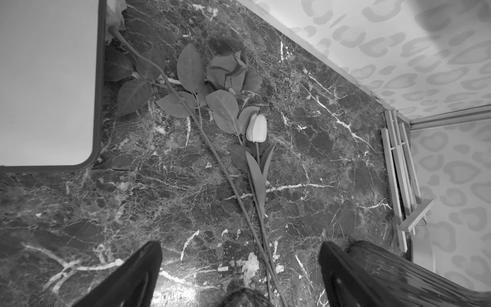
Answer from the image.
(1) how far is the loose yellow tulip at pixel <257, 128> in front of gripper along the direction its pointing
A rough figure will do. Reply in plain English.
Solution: Roughly 20 centimetres.
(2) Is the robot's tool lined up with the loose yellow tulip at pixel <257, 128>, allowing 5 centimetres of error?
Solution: Yes
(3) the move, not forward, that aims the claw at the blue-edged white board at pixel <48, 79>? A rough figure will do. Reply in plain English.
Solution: Move the gripper 18 centimetres to the left and 7 centimetres up.
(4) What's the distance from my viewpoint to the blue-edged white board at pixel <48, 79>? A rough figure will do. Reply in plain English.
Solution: 16 centimetres from the camera.
